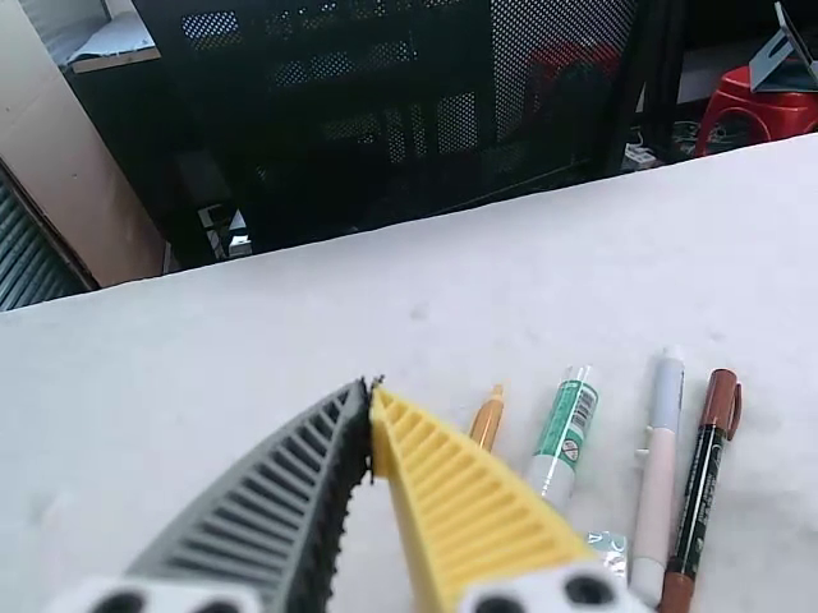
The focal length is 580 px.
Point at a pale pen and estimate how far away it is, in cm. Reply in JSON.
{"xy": [658, 434], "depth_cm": 25.8}
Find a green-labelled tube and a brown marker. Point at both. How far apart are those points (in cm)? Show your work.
Green-labelled tube: pixel (564, 429), depth ≈ 25.6 cm
Brown marker: pixel (704, 465), depth ≈ 24.0 cm
Offset in the image plane ≈ 5.5 cm
Depth offset = 25.6 - 24.0 = 1.6 cm
Straight-line distance = √(offset in the image plane² + depth offset²) = √(5.5² + 1.6²) = 5.7 cm
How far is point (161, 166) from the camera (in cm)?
130.6
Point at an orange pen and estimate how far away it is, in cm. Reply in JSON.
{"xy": [486, 416], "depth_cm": 27.9}
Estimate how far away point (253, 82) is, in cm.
48.6
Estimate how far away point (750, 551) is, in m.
0.22
